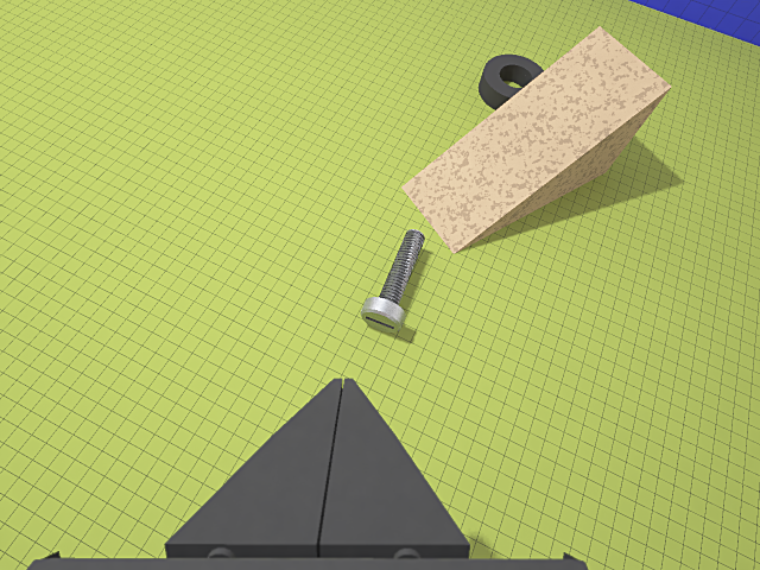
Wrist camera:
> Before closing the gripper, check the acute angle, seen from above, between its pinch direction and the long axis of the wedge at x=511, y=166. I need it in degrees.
33 deg
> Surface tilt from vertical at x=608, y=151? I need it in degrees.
0 deg
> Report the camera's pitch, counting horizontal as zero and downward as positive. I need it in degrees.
63 deg
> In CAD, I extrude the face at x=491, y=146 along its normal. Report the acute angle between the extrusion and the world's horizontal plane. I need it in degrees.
62 deg
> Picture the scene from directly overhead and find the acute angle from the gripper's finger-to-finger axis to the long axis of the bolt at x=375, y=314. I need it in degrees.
69 deg
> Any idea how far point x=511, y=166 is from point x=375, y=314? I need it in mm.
165 mm
